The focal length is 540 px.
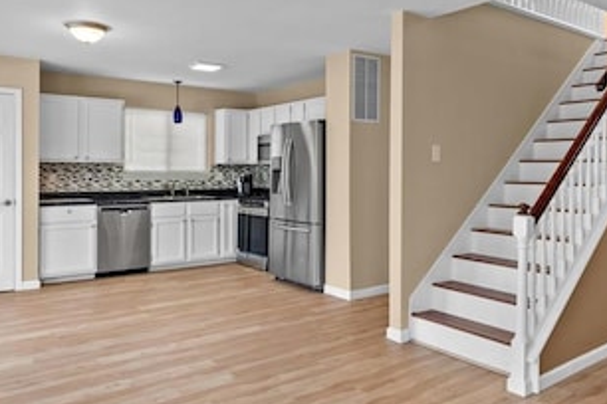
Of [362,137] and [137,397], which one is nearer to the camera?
[137,397]

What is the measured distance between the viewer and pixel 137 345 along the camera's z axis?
3976 millimetres

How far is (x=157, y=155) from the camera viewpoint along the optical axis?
750cm

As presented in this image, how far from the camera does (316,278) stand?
221 inches

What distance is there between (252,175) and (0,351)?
14.8ft

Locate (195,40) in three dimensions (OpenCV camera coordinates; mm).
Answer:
(-965, -1465, 4867)

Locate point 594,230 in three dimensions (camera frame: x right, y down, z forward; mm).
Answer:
(1946, 188, 3528)

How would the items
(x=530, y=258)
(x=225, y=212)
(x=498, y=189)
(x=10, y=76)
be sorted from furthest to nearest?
(x=225, y=212) → (x=10, y=76) → (x=498, y=189) → (x=530, y=258)

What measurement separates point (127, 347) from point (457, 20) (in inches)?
137

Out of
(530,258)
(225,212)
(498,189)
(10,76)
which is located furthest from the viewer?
(225,212)

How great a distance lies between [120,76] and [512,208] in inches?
196

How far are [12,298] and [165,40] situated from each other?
2916 millimetres

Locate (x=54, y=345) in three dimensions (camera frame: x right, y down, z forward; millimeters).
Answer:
(-1763, 1015, 4010)

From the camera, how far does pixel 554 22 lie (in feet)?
16.2

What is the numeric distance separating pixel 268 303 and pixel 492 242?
7.01 feet

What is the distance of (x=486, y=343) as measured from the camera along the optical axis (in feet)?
11.2

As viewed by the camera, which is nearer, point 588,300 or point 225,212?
point 588,300

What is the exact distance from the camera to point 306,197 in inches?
223

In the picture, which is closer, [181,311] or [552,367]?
[552,367]

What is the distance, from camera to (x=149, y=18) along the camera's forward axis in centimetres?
419

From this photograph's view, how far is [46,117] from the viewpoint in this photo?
20.4 feet

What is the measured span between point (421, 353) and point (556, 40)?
334 centimetres

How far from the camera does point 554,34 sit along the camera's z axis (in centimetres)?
502
